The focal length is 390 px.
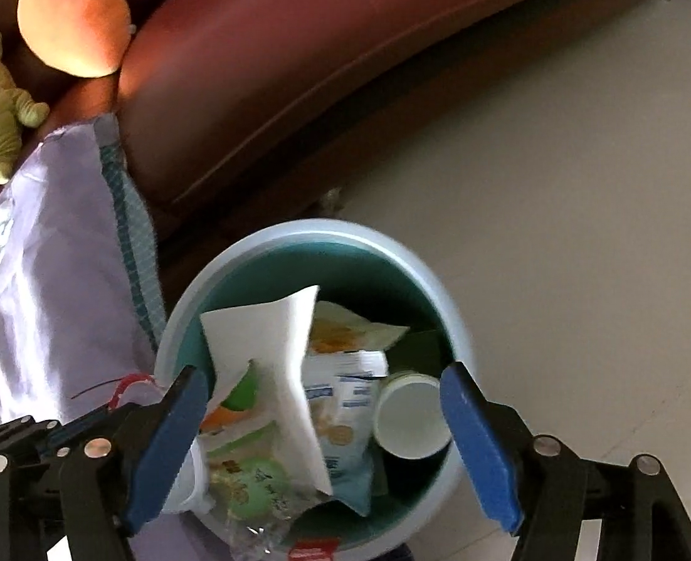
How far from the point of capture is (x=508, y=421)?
0.086 m

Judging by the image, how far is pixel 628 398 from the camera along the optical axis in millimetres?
492

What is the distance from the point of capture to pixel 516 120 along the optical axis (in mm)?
707

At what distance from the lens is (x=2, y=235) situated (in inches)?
14.54

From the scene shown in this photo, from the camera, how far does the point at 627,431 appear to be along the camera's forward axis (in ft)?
1.558

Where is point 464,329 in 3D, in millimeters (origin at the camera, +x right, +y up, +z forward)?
(66, -27, 206)

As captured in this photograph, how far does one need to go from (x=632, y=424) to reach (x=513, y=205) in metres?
0.453

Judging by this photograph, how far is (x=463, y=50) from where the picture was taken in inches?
20.08

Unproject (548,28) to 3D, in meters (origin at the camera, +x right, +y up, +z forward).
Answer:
(0.388, 0.465, 0.534)

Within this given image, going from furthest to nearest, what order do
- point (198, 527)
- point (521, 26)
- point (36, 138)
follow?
1. point (36, 138)
2. point (521, 26)
3. point (198, 527)

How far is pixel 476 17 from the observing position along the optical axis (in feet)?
1.460

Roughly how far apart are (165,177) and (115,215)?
83mm

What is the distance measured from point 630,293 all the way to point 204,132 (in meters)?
0.714

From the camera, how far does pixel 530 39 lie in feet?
1.779

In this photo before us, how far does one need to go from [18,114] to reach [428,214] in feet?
3.014

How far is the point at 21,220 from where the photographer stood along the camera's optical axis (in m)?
0.345

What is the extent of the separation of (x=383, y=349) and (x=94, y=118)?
1.625 feet

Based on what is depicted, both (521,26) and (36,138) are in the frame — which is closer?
(521,26)

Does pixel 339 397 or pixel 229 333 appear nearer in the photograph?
pixel 339 397

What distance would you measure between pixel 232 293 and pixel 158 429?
22.3 cm

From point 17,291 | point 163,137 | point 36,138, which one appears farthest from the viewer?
point 36,138

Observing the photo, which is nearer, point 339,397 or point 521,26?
point 339,397

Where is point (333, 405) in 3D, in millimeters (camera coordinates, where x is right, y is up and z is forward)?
(-6, -74, 221)
